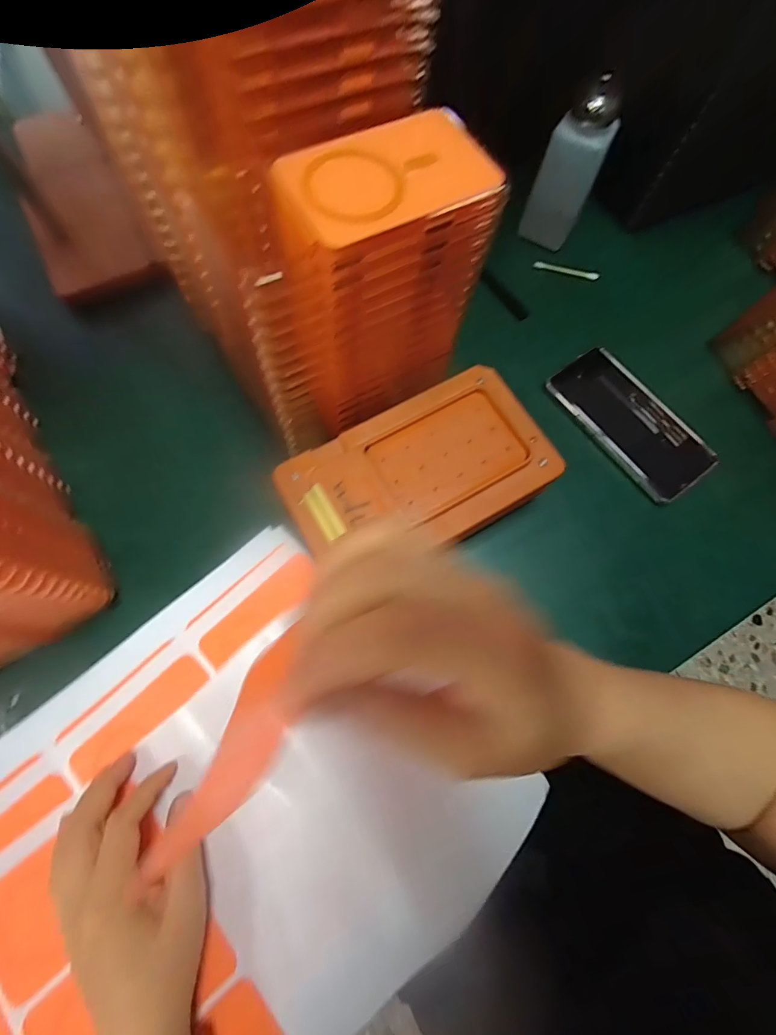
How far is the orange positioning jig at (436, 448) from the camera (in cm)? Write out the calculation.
Opposite edges: (303, 540), (535, 422)
Physical span ~ 19.7 cm
Apparent span = sqrt((535 - 303)**2 + (540 - 422)**2) = 260 px
Focal length ~ 410 px
Distance = focal length * physical span / apparent span = 410 * 19.7 / 260 = 31.1 cm
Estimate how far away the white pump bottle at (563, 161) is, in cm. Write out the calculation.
Opposite edges: (611, 71), (533, 243)
Physical span ~ 18.8 cm
Apparent span = sqrt((611 - 533)**2 + (243 - 71)**2) = 189 px
Distance = focal length * physical span / apparent span = 410 * 18.8 / 189 = 40.8 cm
